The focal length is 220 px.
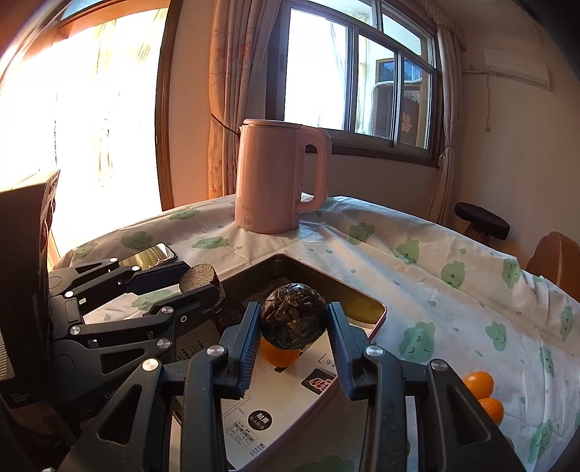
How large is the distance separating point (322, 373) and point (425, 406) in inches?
5.56

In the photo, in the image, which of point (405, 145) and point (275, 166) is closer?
point (275, 166)

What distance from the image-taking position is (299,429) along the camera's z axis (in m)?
0.116

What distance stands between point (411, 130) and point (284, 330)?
2190 millimetres

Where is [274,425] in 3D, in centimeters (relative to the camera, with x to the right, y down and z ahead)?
(-1.4, 13.5, 13.2)

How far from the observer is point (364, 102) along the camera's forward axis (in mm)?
1291

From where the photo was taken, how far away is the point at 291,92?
40.88 inches

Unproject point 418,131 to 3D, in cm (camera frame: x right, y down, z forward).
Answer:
(122.5, -114.3, 168.0)

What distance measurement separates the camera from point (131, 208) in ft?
2.956

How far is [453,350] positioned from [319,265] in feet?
0.742

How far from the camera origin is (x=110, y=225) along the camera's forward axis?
2.858 feet

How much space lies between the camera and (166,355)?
0.087 meters

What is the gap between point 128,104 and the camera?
0.657m

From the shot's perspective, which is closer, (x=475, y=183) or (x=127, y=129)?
(x=127, y=129)

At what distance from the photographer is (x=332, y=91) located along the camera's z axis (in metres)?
1.152

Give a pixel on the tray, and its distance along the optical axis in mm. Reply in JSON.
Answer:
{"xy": [366, 310], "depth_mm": 218}

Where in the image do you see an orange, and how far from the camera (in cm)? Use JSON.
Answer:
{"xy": [279, 355], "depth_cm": 17.2}

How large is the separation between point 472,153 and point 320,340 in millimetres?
2574
